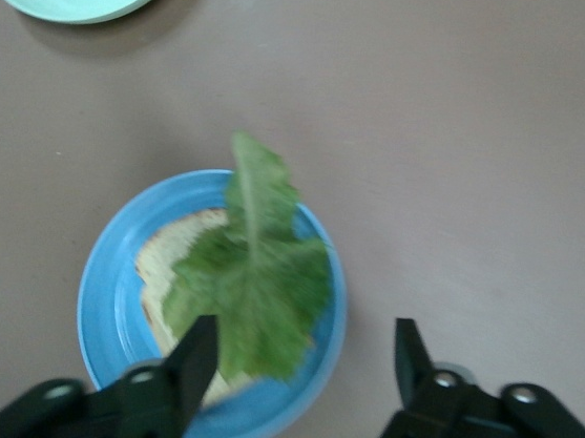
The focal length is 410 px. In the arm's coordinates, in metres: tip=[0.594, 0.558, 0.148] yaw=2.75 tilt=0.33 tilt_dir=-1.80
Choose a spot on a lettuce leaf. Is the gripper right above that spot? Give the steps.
Lettuce leaf: at (247, 274)
Spot straight below the gripper: (330, 308)
Gap right in the image: about -0.056 m
Gap up in the image: about 0.026 m
Image right, in the arm's axes = (cos(yaw), sin(yaw)) = (cos(2.75), sin(2.75)) = (-0.924, 0.382)
Image up, in the arm's axes = (-sin(yaw), cos(yaw)) = (-0.382, -0.924)
Move = gap right * image right + gap up * image up = -0.056 * (-0.924, 0.382) + 0.026 * (-0.382, -0.924) = (0.042, -0.045) m
Goal = tip + move = (0.594, 0.558) + (0.042, -0.045) = (0.636, 0.513) m
Distance to move = sqrt(0.042^2 + (-0.045)^2) = 0.062 m
Lined up (within 0.02 m)? 0.062 >= 0.02, so no
